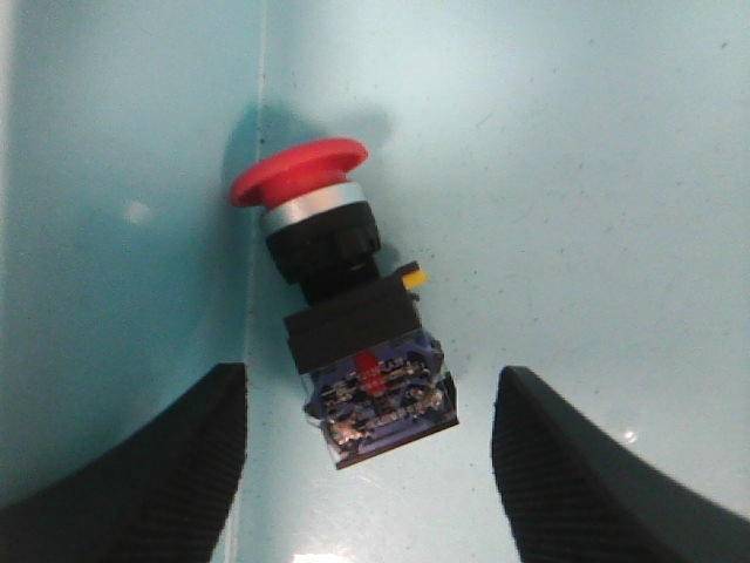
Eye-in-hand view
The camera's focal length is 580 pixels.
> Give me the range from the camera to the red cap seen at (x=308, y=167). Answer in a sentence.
The red cap seen at (x=308, y=167) sits 14.8 cm from the camera.
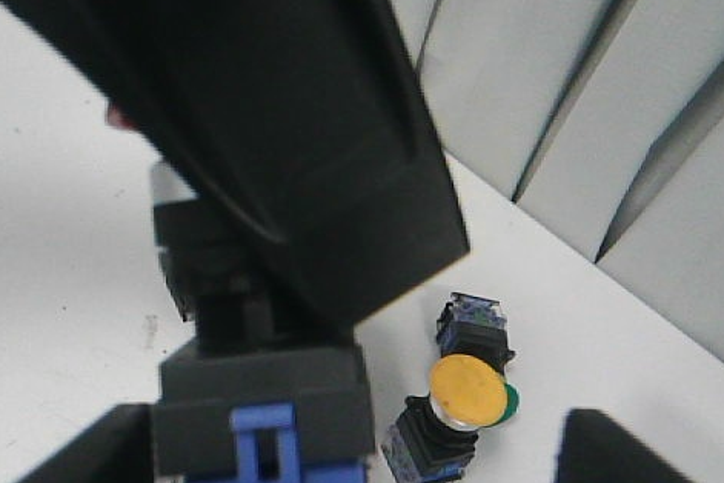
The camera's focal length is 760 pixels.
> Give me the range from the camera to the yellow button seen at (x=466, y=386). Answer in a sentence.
The yellow button seen at (x=466, y=386) sits 35.8 cm from the camera.
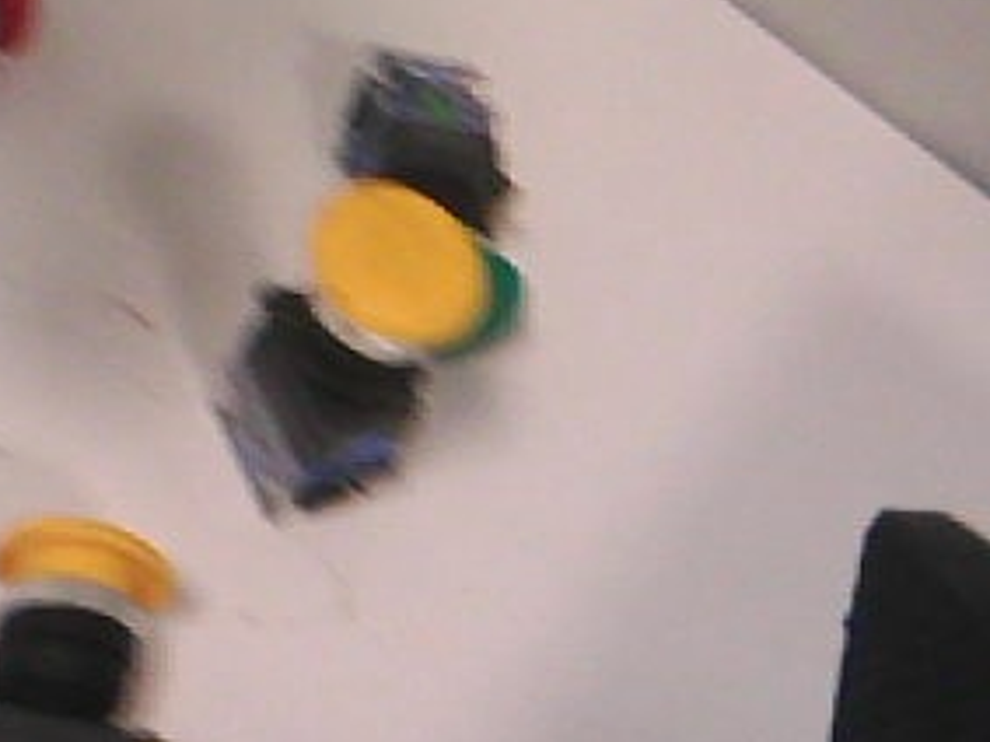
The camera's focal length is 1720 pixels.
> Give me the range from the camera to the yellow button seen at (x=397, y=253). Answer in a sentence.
The yellow button seen at (x=397, y=253) sits 35.4 cm from the camera.
